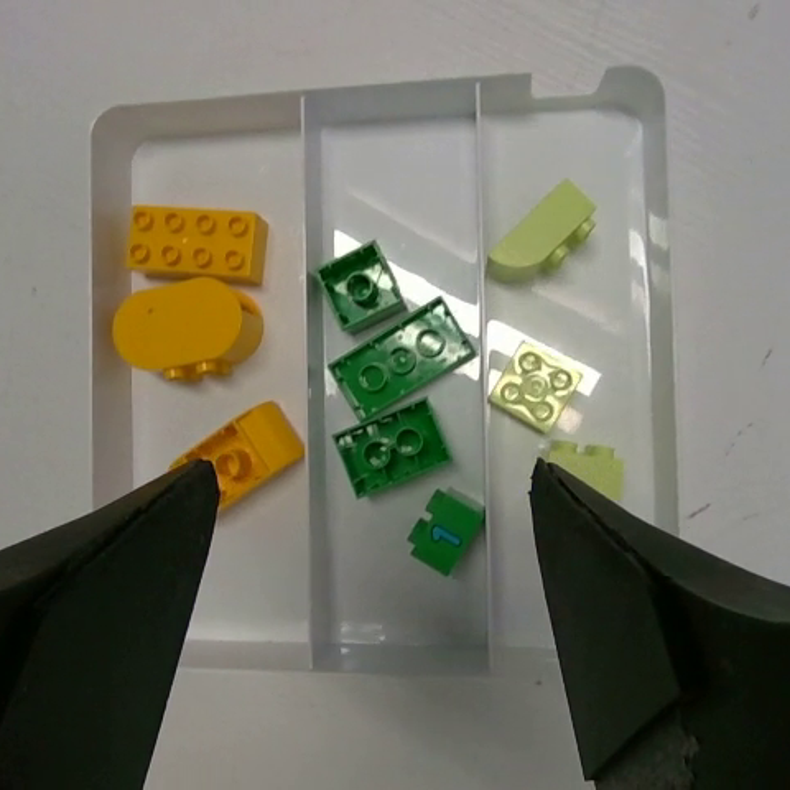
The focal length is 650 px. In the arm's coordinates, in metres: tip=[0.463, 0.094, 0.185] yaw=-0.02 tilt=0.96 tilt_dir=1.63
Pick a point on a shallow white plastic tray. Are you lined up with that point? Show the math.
Shallow white plastic tray: pixel (427, 168)
Spot straight below the gripper: (422, 464)
Error right in the image ≈ 0.001 m
Error up in the image ≈ 0.145 m
Image right, in the arm's axes = (cos(yaw), sin(yaw)) = (cos(-0.02), sin(-0.02)) = (1.000, -0.020)
Image up, in the arm's axes = (-sin(yaw), cos(yaw)) = (0.020, 1.000)
Move = error right * image right + error up * image up = 0.001 * (1.000, -0.020) + 0.145 * (0.020, 1.000) = (0.004, 0.145) m
Goal = tip + move = (0.463, 0.094) + (0.004, 0.145) = (0.467, 0.239) m
Length of the move = sqrt(0.004^2 + 0.145^2) = 0.145 m
Lined up (within 0.02 m)? 0.145 >= 0.02, so no
